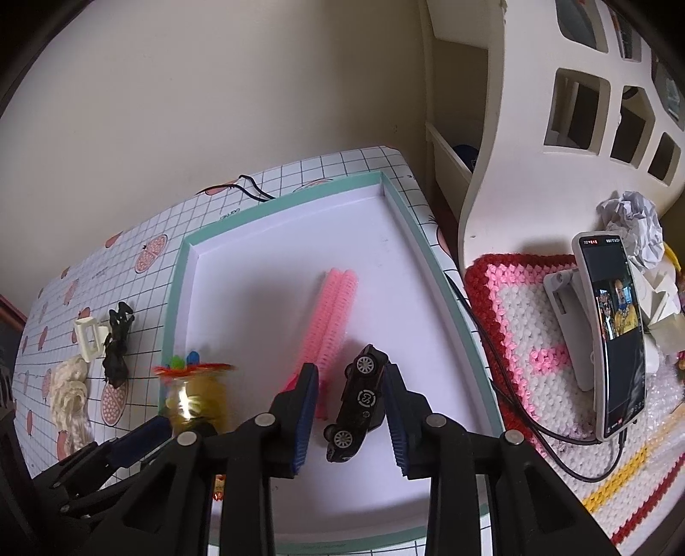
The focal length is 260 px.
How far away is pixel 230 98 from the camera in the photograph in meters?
0.292

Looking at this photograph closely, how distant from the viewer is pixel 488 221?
0.604 ft

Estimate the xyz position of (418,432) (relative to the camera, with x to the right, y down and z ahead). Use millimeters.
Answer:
(22, 40, 73)

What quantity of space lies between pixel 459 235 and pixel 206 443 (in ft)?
0.737

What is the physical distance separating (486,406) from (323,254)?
0.180m

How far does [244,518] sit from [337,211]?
10.28 inches

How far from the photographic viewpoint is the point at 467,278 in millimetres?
207

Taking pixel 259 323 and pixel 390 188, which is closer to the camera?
pixel 259 323

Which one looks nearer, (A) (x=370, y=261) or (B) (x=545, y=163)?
(B) (x=545, y=163)

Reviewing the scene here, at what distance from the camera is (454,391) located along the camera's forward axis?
159 millimetres

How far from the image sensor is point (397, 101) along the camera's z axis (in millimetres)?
329

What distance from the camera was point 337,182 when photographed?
0.245 m

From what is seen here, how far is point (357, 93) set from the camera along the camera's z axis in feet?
1.039

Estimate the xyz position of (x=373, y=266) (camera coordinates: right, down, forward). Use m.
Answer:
(0.022, -0.030, 0.218)

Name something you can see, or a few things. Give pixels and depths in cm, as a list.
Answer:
- black toy car (358, 402): 13.7 cm

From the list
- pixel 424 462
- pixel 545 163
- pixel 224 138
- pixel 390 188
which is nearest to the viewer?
pixel 424 462

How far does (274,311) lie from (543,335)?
0.753 ft

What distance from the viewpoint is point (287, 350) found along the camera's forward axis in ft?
0.635
